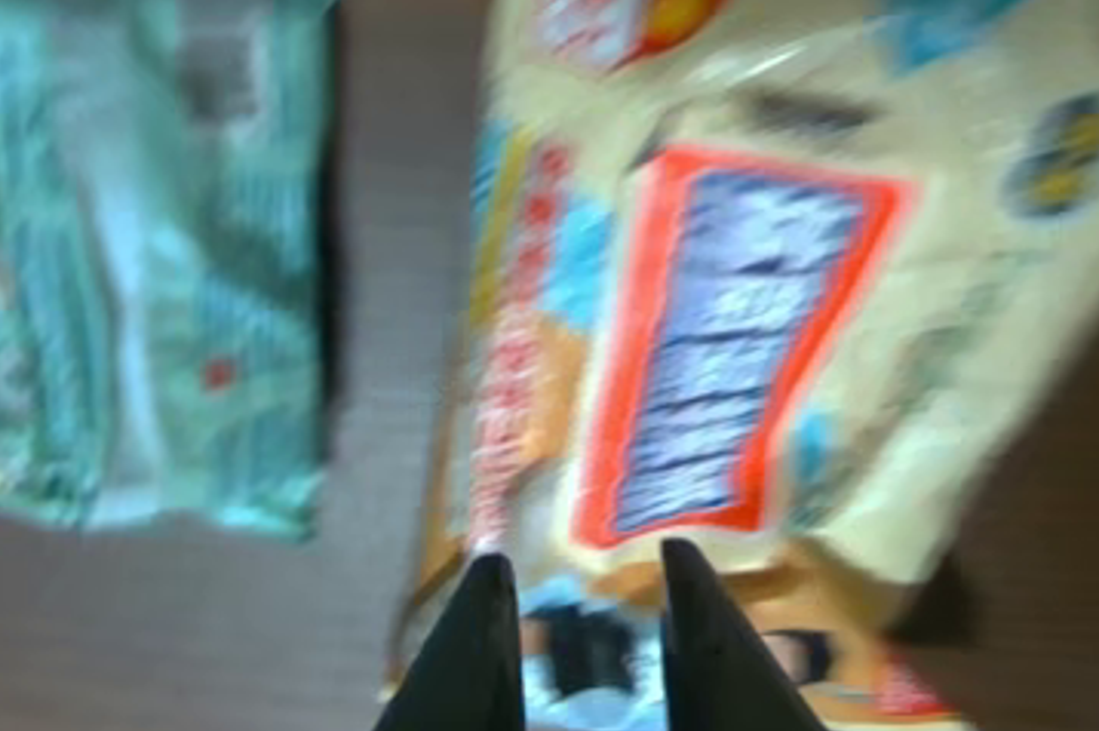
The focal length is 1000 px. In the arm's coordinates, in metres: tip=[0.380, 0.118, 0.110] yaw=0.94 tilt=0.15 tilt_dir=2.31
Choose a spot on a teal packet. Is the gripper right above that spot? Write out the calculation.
Teal packet: pixel (115, 38)
Spot straight below the gripper: (545, 276)
Error right in the picture ~ -0.069 m
Error up in the picture ~ 0.051 m
Picture right, in the arm's axes = (cos(yaw), sin(yaw)) = (cos(0.94), sin(0.94)) = (0.590, 0.808)
Picture up, in the arm's axes = (-sin(yaw), cos(yaw)) = (-0.808, 0.590)
Move = error right * picture right + error up * picture up = -0.069 * (0.590, 0.808) + 0.051 * (-0.808, 0.590) = (-0.082, -0.026) m
Target = tip + move = (0.380, 0.118) + (-0.082, -0.026) = (0.298, 0.092) m
Distance to move = sqrt((-0.082)**2 + (-0.026)**2) = 0.086 m
Lined up (within 0.02 m)? 0.086 >= 0.02, so no
